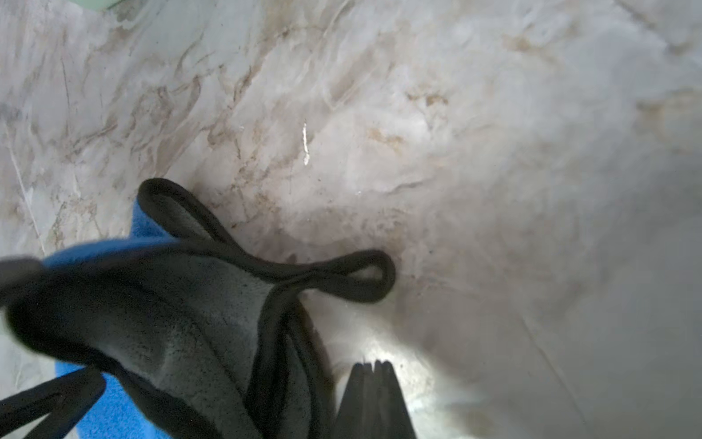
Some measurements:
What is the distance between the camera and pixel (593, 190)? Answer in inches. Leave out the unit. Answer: 3.1
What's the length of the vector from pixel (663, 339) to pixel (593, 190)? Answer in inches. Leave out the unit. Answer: 1.6
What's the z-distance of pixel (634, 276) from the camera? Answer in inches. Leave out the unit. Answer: 3.0
